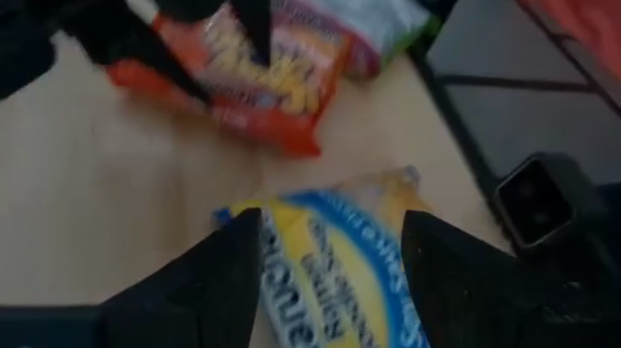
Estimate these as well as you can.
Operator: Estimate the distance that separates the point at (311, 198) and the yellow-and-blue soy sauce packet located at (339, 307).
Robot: 5.6 centimetres.
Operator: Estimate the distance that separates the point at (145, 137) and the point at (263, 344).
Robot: 14.0 centimetres.
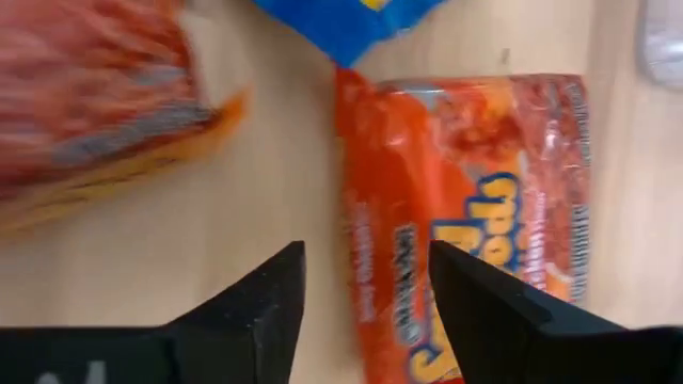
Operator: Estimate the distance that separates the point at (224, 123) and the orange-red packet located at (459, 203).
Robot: 8.8 centimetres.
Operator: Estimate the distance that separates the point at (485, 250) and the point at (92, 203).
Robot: 13.6 centimetres.
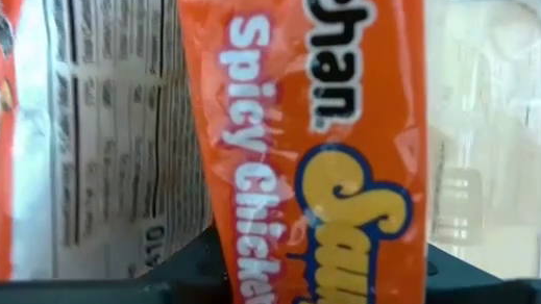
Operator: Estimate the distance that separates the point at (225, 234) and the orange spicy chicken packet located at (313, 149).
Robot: 2.1 centimetres.
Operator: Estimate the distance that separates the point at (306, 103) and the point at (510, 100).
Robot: 13.7 centimetres.
